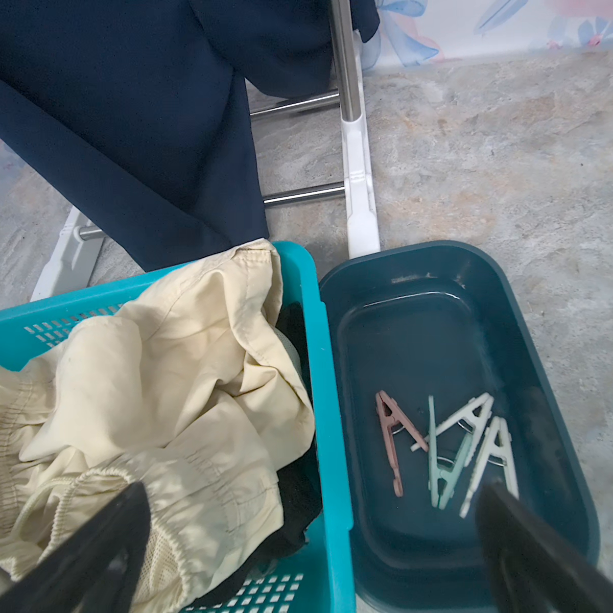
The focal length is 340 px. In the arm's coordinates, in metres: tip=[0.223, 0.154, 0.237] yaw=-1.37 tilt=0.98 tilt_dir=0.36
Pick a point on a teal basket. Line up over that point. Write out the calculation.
Teal basket: at (309, 582)
Going straight down, the gripper lands at: (384, 507)
Error right in the image ≈ -0.056 m
Error up in the image ≈ -0.046 m
Image right, in the arm's axes = (cos(yaw), sin(yaw)) = (cos(-1.37), sin(-1.37)) = (0.199, -0.980)
Image up, in the arm's axes = (-sin(yaw), cos(yaw)) = (0.980, 0.199)
Move = error right × image right + error up × image up = -0.056 × (0.199, -0.980) + (-0.046) × (0.980, 0.199) = (-0.056, 0.046) m
New position = tip + move = (0.223, 0.154) + (-0.056, 0.046) = (0.167, 0.200) m
Length of the move = √((-0.056)² + 0.046²) = 0.072 m
Lined up to begin with (within 0.02 m)? 0.072 ≥ 0.02, so no
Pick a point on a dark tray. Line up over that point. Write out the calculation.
Dark tray: at (429, 330)
Going straight down, the gripper lands at: (384, 507)
Error right in the image ≈ 0.056 m
Error up in the image ≈ 0.144 m
Image right, in the arm's axes = (cos(yaw), sin(yaw)) = (cos(-1.37), sin(-1.37)) = (0.199, -0.980)
Image up, in the arm's axes = (-sin(yaw), cos(yaw)) = (0.980, 0.199)
Move = error right × image right + error up × image up = 0.056 × (0.199, -0.980) + 0.144 × (0.980, 0.199) = (0.152, -0.026) m
New position = tip + move = (0.223, 0.154) + (0.152, -0.026) = (0.375, 0.128) m
Length of the move = √(0.152² + (-0.026)²) = 0.154 m
Lined up to begin with (within 0.02 m)? 0.154 ≥ 0.02, so no
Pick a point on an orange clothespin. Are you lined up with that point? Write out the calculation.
Orange clothespin: at (388, 409)
Going straight down, the gripper lands at: (384, 507)
Error right in the image ≈ 0.010 m
Error up in the image ≈ 0.074 m
Image right, in the arm's axes = (cos(yaw), sin(yaw)) = (cos(-1.37), sin(-1.37)) = (0.199, -0.980)
Image up, in the arm's axes = (-sin(yaw), cos(yaw)) = (0.980, 0.199)
Move = error right × image right + error up × image up = 0.010 × (0.199, -0.980) + 0.074 × (0.980, 0.199) = (0.075, 0.005) m
New position = tip + move = (0.223, 0.154) + (0.075, 0.005) = (0.298, 0.159) m
Length of the move = √(0.075² + 0.005²) = 0.075 m
Lined up (within 0.02 m)? 0.075 ≥ 0.02, so no
